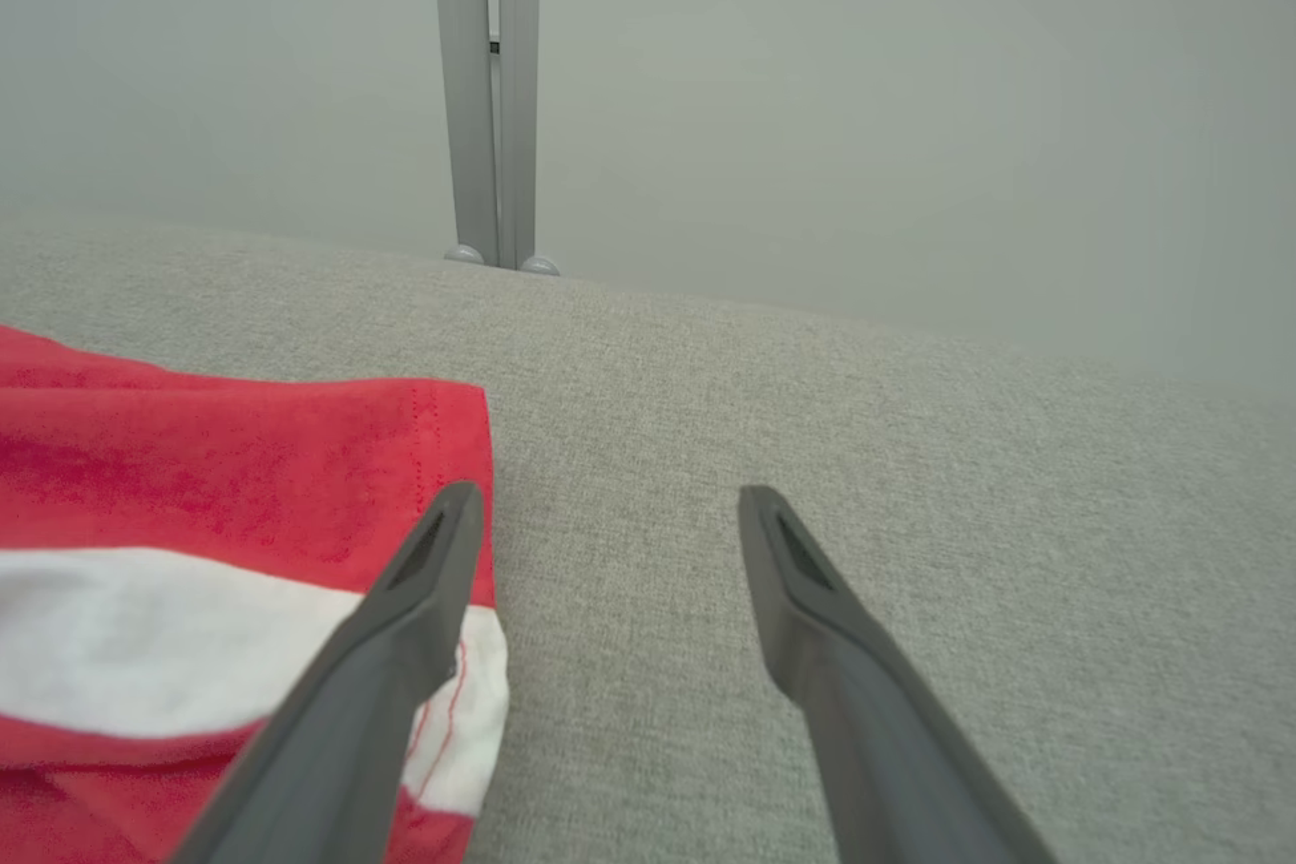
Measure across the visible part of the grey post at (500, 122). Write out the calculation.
Physical size: about 7.7 cm
Edges: (447, 125), (536, 121)
Apparent size = sqrt((536 - 447)^2 + (125 - 121)^2) = 89 px
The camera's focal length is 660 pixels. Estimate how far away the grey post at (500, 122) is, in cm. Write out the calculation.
Distance from the camera = focal length * physical size / apparent size = 660 * 7.7 / 89 = 57.1 cm
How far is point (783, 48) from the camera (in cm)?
47.5
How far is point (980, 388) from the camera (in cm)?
26.1
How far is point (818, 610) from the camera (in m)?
0.080
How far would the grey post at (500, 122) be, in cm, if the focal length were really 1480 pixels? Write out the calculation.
Distance from the camera = focal length * physical size / apparent size = 1480 * 7.7 / 89 = 128.0 cm
